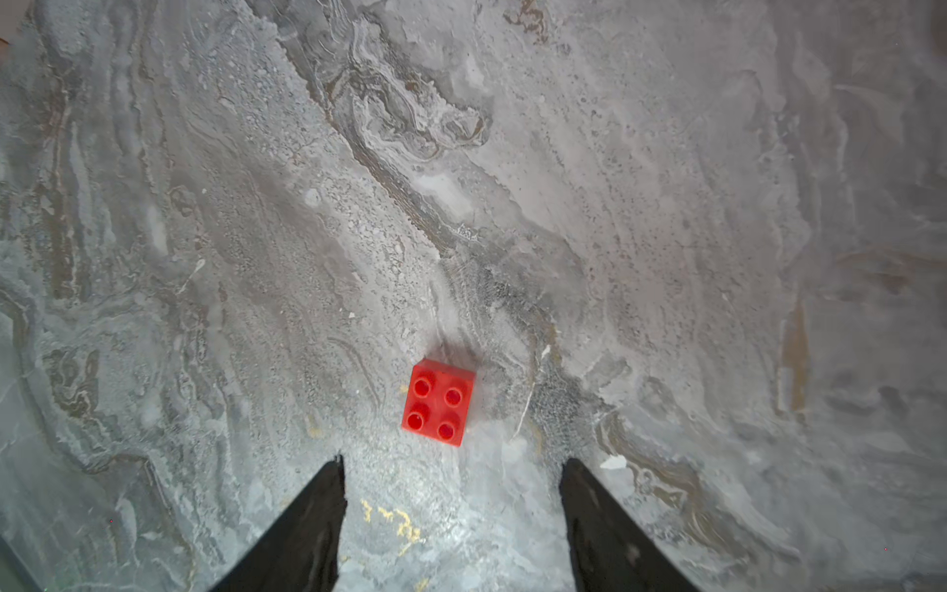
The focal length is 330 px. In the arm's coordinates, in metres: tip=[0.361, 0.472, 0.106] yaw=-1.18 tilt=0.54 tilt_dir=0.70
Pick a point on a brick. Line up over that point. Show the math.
Brick: pixel (438, 402)
Where the gripper would land: (484, 400)
Offset right in the image ≈ -0.021 m
Offset up in the image ≈ 0.003 m
Image right, in the arm's axes = (cos(yaw), sin(yaw)) = (cos(-1.18), sin(-1.18)) = (0.381, -0.925)
Image up, in the arm's axes = (-sin(yaw), cos(yaw)) = (0.925, 0.381)
Move = offset right · image right + offset up · image up = -0.021 · (0.381, -0.925) + 0.003 · (0.925, 0.381) = (-0.005, 0.021) m
Goal = tip + move = (0.361, 0.472) + (-0.005, 0.021) = (0.356, 0.493) m
Distance to move = √((-0.005)² + 0.021²) = 0.022 m
Lined up before the move (within 0.02 m)? 0.022 ≥ 0.02, so no
